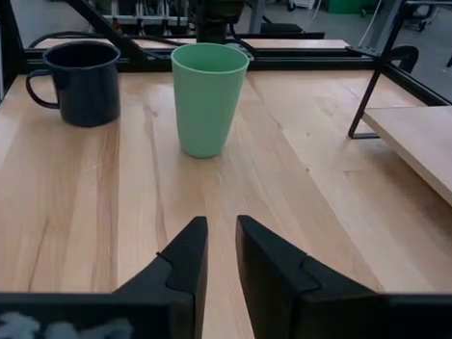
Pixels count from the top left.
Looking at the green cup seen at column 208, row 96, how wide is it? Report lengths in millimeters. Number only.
72

